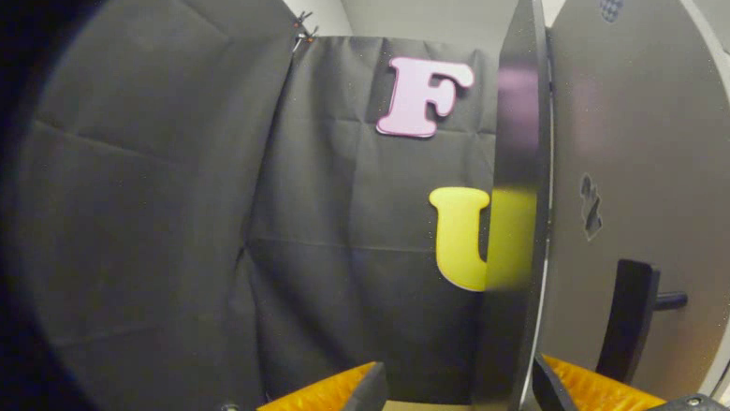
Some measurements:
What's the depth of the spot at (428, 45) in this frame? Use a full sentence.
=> In camera coordinates, the spot at (428, 45) has a depth of 962 mm.
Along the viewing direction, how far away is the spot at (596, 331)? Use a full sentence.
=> The spot at (596, 331) lies at roughly 167 mm from the camera.
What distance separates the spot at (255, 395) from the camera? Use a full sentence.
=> From the lens, the spot at (255, 395) is about 721 mm away.
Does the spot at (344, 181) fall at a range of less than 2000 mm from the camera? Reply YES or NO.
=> YES
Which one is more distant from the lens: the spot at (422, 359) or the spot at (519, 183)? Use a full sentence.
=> For the spot at (422, 359) versus the spot at (519, 183), the deeper object is the spot at (422, 359).
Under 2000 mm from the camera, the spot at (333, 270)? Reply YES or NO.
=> YES
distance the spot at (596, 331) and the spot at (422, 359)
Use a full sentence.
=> As the crow flies, the spot at (596, 331) to the spot at (422, 359) is 744 mm.
